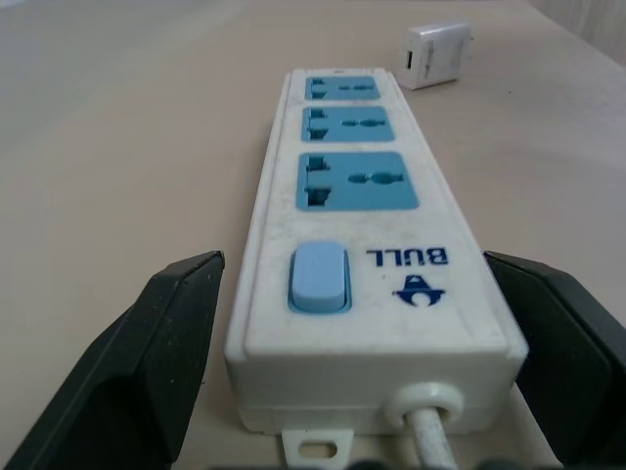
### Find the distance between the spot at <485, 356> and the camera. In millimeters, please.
Around 68 mm.

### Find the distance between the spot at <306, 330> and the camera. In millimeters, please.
Around 71 mm.

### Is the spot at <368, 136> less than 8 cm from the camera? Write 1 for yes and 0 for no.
0

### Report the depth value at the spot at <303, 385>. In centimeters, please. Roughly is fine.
Around 7 cm.

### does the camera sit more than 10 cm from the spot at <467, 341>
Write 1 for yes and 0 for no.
0

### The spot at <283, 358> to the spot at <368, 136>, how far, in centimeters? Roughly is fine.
Around 9 cm.

